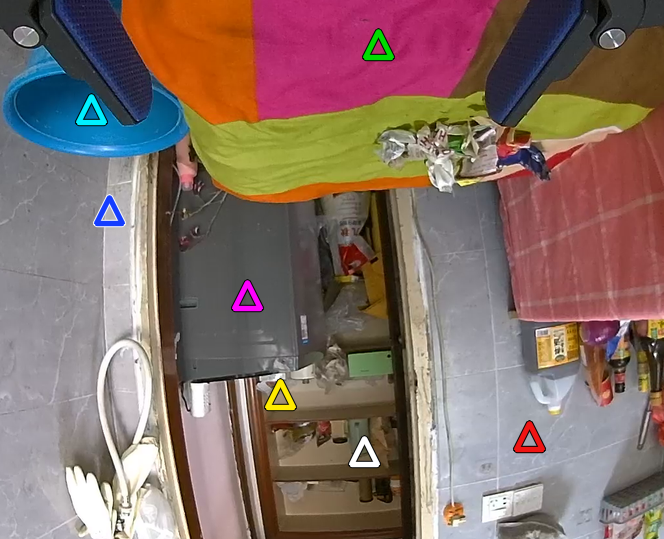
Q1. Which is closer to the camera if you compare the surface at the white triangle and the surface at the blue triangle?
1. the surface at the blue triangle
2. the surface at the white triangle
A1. 1

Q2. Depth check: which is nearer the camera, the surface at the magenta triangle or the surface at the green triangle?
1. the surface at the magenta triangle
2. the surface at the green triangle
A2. 2

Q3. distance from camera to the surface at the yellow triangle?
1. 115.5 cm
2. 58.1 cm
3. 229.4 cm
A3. 3

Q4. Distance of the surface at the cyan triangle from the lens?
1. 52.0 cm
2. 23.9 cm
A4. 1

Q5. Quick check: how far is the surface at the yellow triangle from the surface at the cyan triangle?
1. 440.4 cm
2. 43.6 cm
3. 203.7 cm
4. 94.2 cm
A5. 3

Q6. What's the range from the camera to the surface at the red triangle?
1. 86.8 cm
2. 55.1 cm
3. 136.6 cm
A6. 1

